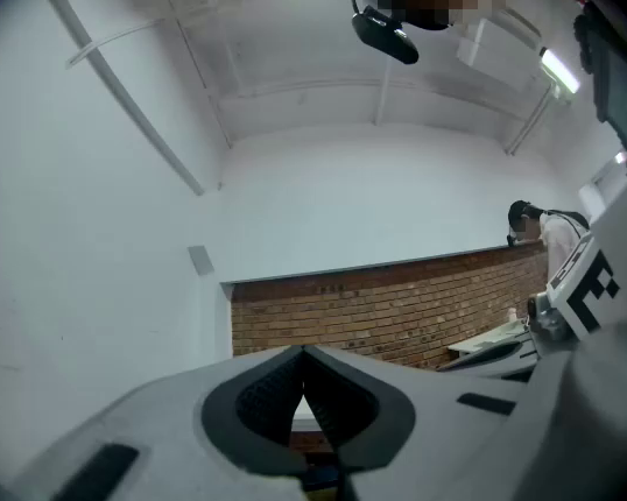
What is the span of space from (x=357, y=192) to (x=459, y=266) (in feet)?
3.533

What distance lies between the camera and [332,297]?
124.4 centimetres

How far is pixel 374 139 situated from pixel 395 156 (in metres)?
0.322

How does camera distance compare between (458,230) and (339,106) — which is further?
(339,106)

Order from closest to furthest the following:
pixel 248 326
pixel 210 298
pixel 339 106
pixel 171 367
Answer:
pixel 171 367 → pixel 210 298 → pixel 248 326 → pixel 339 106

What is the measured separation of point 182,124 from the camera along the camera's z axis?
3.114ft

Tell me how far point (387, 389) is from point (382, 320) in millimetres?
1278

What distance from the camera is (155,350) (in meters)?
0.607

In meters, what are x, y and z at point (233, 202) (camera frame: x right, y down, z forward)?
(-0.692, -0.431, 1.423)

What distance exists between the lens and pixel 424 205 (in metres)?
1.327

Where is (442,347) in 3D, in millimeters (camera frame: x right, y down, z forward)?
(967, 704, 1044)

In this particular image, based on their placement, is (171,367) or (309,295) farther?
(309,295)

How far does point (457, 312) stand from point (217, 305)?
71.23 inches

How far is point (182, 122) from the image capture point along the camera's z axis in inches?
37.49

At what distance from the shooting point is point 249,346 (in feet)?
3.682

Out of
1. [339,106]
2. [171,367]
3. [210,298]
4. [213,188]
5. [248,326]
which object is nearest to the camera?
[171,367]

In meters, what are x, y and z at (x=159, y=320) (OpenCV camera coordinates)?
(-0.811, 0.367, 0.688)

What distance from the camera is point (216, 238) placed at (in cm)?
122.1

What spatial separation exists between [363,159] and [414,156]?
0.559m

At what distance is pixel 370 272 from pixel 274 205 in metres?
0.914

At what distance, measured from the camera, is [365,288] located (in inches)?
49.50

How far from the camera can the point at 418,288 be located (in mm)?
1230

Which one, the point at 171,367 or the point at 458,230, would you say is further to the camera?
the point at 458,230
